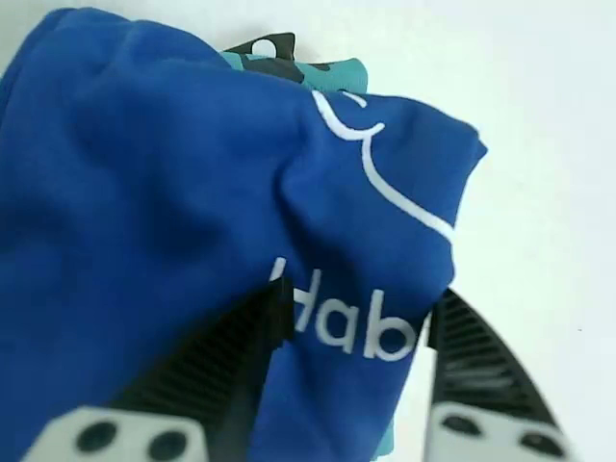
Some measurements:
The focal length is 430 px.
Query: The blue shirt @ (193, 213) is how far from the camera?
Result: About 124 millimetres from the camera.
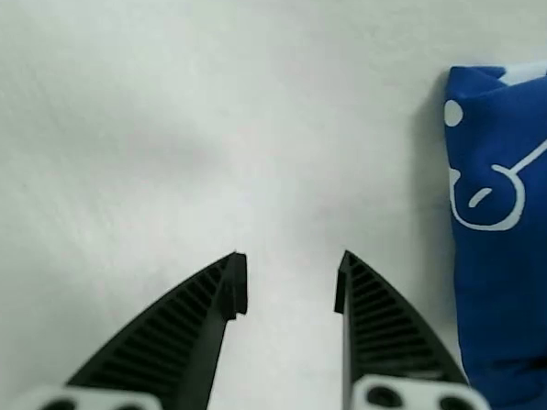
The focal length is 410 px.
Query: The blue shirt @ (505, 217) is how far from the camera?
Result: About 159 millimetres from the camera.
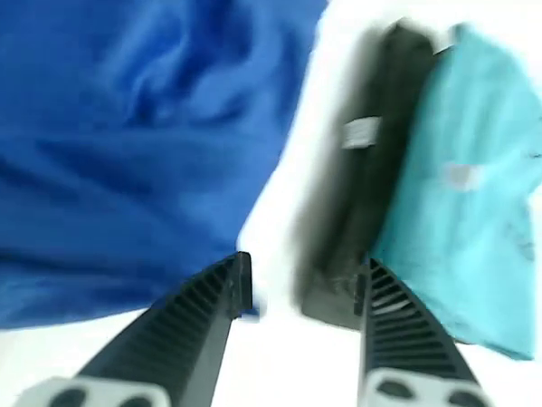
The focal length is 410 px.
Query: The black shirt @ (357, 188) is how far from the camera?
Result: About 210 millimetres from the camera.
